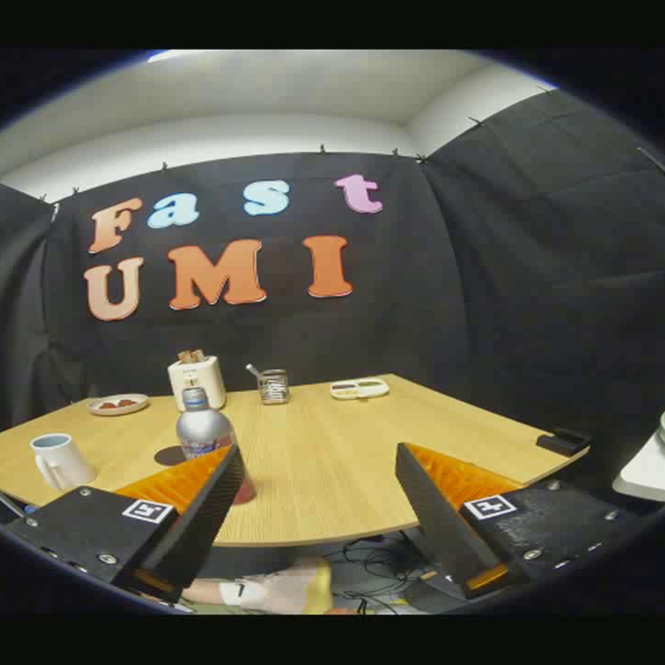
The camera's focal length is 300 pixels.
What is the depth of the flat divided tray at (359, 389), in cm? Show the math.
True size ≈ 16.3 cm
Edge pixels: (330, 391), (388, 386)
Size in pixels = √((388 - 330)² + (391 - 386)²) = 58 px
Depth = focal length · true size / size in pixels = 300 · 16.3 / 58 = 84.3 cm
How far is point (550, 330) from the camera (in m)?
0.73
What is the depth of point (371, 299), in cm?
105.8
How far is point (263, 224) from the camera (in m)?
1.01
